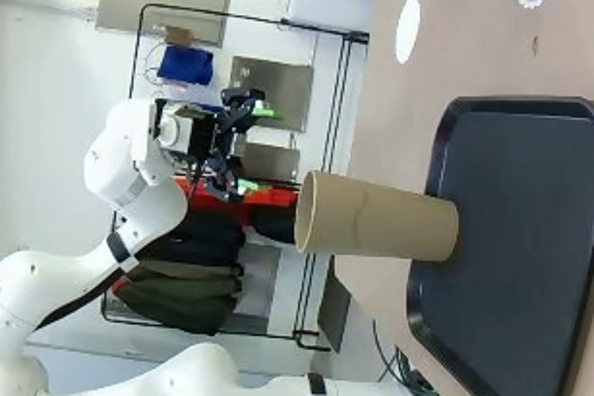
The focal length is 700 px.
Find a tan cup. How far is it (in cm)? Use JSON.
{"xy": [343, 217], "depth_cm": 66.8}
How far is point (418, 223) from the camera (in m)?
0.685
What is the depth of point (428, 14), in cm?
84.5
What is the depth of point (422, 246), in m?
0.696
